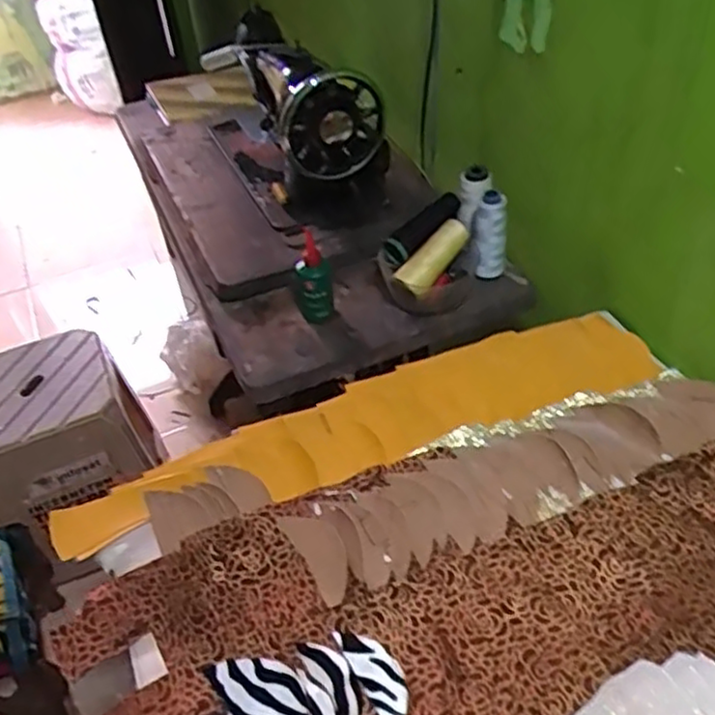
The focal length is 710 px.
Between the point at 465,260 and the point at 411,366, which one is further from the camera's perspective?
the point at 465,260

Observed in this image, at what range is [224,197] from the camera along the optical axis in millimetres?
1111

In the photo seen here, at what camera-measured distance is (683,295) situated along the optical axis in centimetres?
74.9

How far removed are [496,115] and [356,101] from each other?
8.51 inches

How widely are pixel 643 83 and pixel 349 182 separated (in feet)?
1.299

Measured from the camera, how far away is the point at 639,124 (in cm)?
73.1

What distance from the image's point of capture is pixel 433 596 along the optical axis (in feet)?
1.963

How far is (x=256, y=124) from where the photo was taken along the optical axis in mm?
1282

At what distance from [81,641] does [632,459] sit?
52.5 cm

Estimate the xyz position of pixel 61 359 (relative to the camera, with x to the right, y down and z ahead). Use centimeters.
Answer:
(-58.6, 0.5, 140.0)

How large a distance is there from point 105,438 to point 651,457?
99.5 cm

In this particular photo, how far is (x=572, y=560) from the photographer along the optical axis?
0.612m

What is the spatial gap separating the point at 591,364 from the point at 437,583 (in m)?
0.336

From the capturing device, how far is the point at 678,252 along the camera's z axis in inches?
29.08

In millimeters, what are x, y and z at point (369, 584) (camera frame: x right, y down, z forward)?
(10, 194, 608)

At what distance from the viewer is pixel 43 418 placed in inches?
51.35

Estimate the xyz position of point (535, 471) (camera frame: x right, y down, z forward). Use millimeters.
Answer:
(171, 109, 678)

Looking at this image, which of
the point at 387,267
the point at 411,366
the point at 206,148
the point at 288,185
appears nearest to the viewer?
the point at 411,366

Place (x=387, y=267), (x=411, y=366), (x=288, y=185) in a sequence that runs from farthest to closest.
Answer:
(x=288, y=185), (x=387, y=267), (x=411, y=366)

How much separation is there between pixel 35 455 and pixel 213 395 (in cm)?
57.3

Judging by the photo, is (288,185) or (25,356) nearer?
(288,185)

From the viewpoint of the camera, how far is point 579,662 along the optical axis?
0.554 m

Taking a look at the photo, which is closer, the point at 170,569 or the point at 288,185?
the point at 170,569
